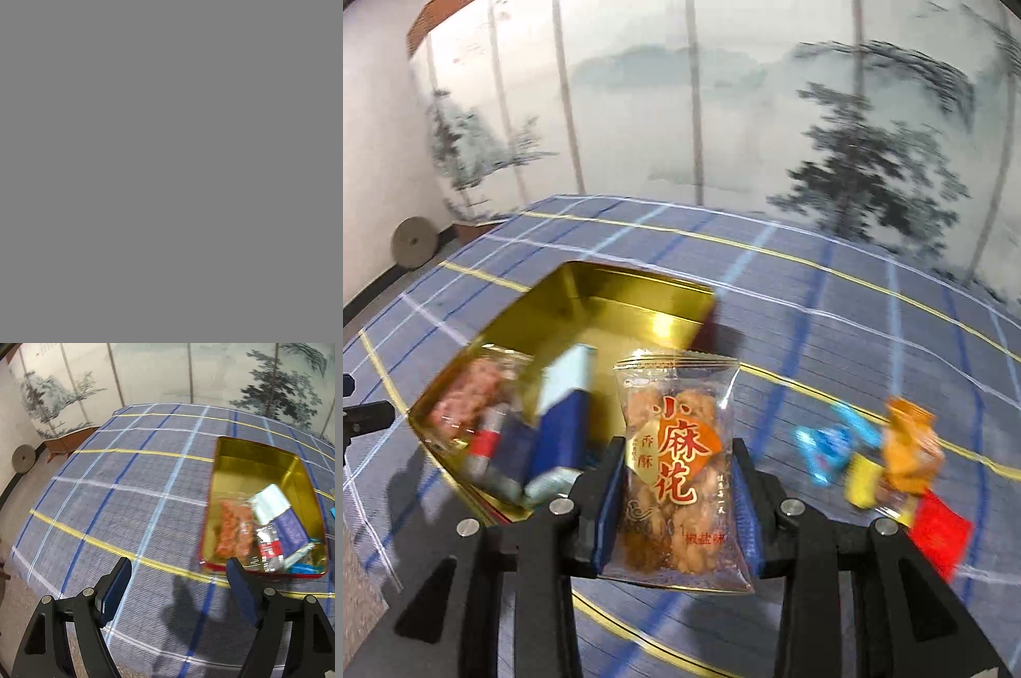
Could you estimate how far the checked blue tablecloth located at (128, 502) is from the camera (m)?
Answer: 0.261 metres
Which one is closer up, the surface at (194, 525) or the surface at (120, 444)?
Answer: the surface at (194, 525)
Where along the depth axis is the surface at (56, 575), counting from the camera (m)?
Answer: 0.201 metres
